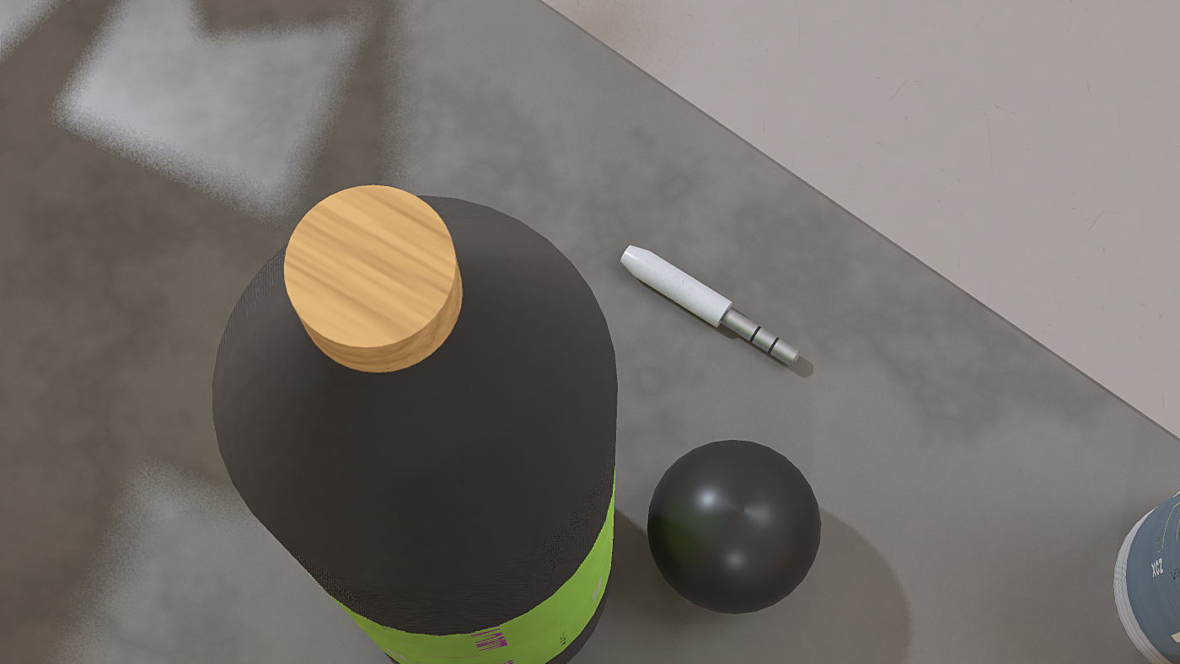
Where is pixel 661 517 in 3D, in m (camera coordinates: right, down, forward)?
(0.023, 0.059, 0.568)

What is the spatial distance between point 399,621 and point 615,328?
0.224 meters

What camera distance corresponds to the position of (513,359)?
348mm

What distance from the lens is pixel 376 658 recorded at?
599mm

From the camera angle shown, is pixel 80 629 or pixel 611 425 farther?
pixel 80 629

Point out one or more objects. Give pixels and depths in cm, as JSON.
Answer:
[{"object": "bottle", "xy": [429, 425], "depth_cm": 33.9}, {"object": "plug", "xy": [702, 301], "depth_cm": 62.4}]

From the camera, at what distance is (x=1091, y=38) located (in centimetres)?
144.4

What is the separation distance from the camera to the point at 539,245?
386 millimetres

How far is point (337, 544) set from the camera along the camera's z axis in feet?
1.201

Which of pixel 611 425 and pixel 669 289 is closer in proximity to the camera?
pixel 611 425

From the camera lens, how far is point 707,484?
56.1 cm

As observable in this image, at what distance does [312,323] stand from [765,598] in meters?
0.292

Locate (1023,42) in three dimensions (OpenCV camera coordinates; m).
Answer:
(0.352, -0.235, 1.443)

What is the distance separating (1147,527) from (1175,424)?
0.811 meters

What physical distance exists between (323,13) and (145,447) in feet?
0.578

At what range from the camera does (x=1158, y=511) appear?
0.581m

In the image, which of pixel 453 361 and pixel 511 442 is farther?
pixel 511 442

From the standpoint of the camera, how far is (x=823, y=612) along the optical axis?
602mm
